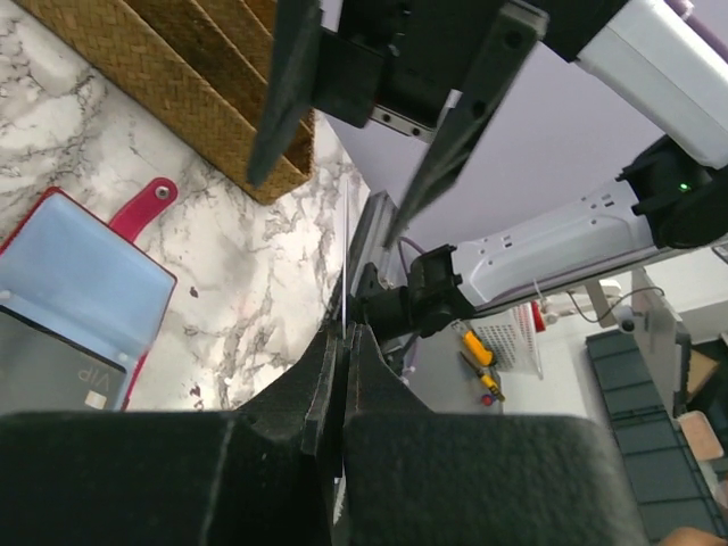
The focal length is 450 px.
Which side of the image centre has room free of the grey credit card at 49,374, right or left?
1) left
2) right
-> 2
A card covers exactly one half of the image, right or left. Which half must it be if the part of the wicker tray at 165,50 is showing?
1) right
2) left
-> 1
Imagine arms parked at each side of the frame. Which arm, left or right, would need to stretch more to reach the grey credit card at 49,374?
1) left
2) right
-> 2
